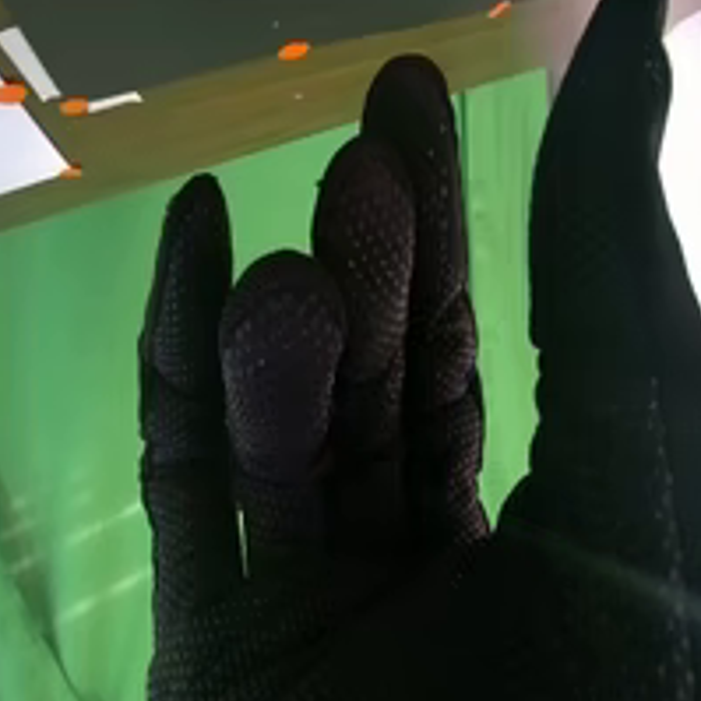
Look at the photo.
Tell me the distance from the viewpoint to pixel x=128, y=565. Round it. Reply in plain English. The camera is 1.07 meters from pixel x=128, y=565.
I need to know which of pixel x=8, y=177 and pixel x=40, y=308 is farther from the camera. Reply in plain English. My answer is pixel x=40, y=308.
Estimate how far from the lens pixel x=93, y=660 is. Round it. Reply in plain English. 1.04 meters or so.
